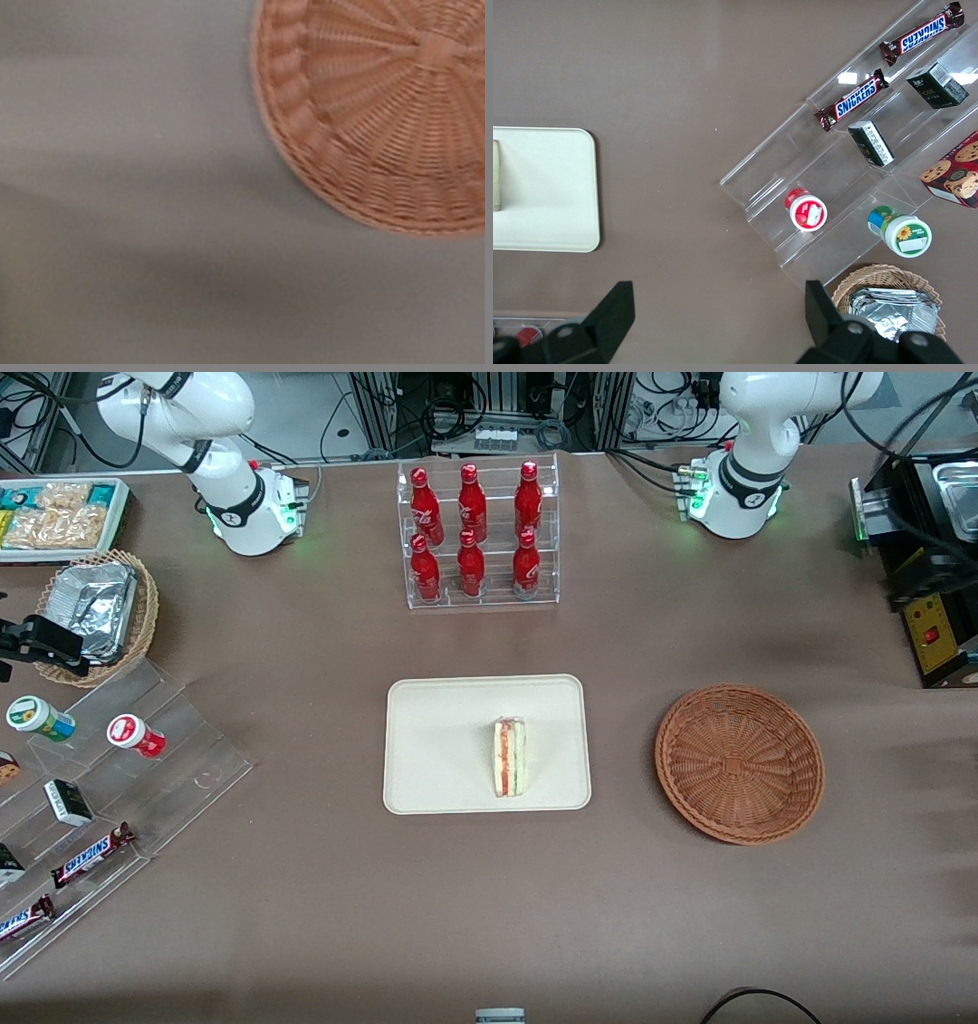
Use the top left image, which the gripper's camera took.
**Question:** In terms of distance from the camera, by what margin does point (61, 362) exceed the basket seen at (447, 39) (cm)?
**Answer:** Approx. 13.2cm.

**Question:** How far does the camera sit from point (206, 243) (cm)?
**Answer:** Approx. 65.3cm.

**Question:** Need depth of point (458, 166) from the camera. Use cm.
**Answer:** Approx. 58.9cm.

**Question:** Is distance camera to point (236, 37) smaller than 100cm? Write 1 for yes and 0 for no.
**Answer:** 1

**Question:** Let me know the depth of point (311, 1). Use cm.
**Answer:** Approx. 56.9cm.

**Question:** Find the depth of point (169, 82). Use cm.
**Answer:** Approx. 62.1cm.

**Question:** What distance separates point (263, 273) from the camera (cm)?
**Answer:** Approx. 65.3cm.

